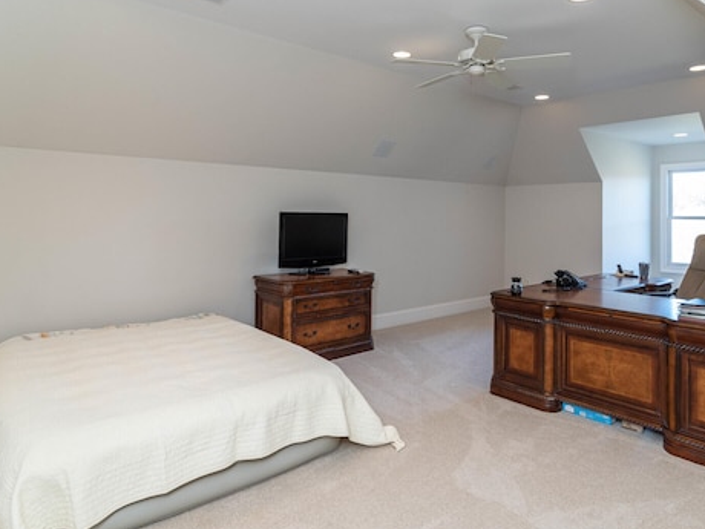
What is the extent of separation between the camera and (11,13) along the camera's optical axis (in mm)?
3032

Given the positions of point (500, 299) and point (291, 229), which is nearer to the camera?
point (500, 299)

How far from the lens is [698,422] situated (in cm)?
281

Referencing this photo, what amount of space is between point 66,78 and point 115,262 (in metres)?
1.51

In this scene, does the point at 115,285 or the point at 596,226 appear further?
the point at 596,226

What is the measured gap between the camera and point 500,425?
3377 mm

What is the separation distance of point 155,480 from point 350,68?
11.7ft

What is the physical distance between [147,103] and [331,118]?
67.5 inches

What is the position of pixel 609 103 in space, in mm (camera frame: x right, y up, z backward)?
(2842, 1780, -5423)

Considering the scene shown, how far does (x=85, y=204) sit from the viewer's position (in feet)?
13.8

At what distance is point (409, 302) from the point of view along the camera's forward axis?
261 inches

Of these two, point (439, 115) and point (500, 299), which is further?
point (439, 115)

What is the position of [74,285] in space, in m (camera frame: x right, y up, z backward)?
(-2.26, -0.17, -4.19)

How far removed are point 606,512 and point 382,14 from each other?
10.5 feet

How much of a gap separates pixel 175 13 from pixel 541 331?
3343 millimetres

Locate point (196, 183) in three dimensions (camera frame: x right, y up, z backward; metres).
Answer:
(-1.46, 0.77, -4.79)

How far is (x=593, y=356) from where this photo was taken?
3.36 metres

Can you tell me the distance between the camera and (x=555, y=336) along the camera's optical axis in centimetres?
356

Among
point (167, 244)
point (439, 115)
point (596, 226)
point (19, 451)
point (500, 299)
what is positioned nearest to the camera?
point (19, 451)

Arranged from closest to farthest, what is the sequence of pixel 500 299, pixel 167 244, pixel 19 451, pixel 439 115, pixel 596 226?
pixel 19 451 < pixel 500 299 < pixel 167 244 < pixel 439 115 < pixel 596 226

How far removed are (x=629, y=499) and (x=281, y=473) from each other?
1.81 meters

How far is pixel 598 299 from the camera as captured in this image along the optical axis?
139 inches

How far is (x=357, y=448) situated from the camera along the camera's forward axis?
3079 mm
